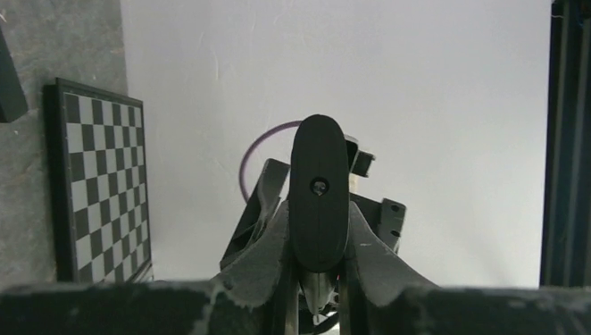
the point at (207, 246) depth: 84 centimetres
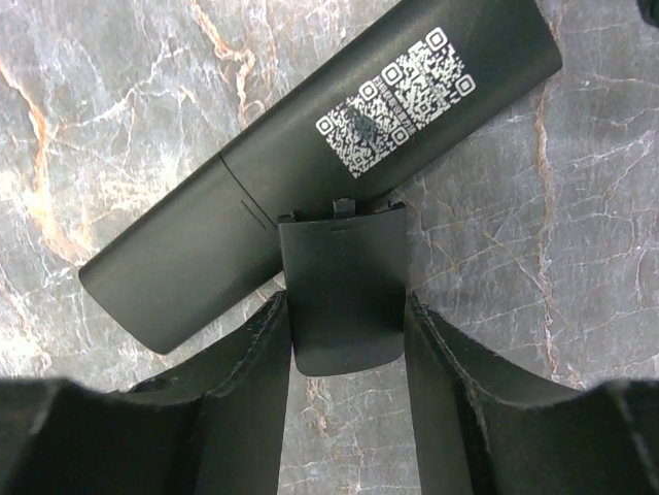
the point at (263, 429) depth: 9 centimetres
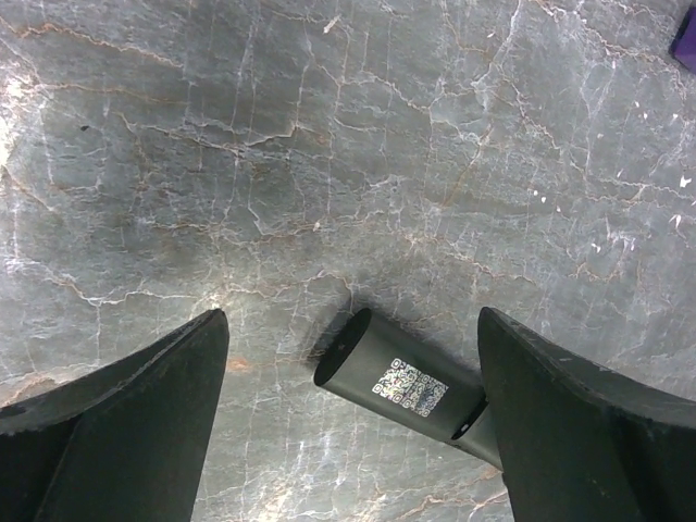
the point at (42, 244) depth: 15 centimetres
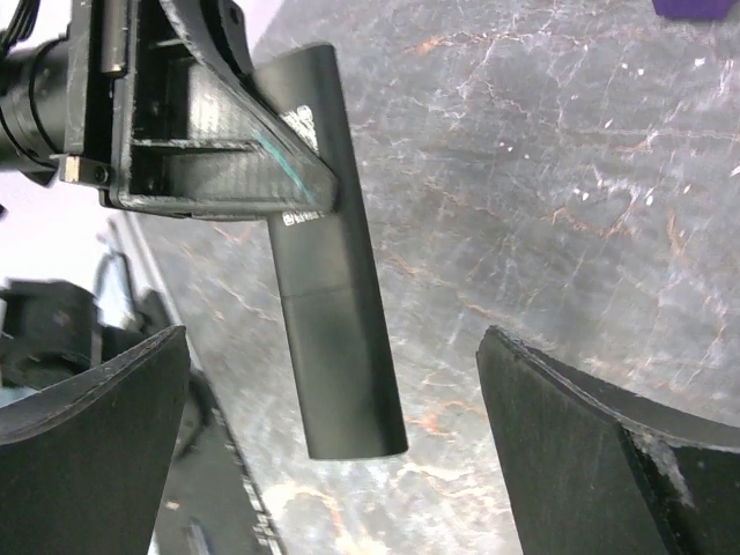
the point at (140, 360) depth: 11 centimetres
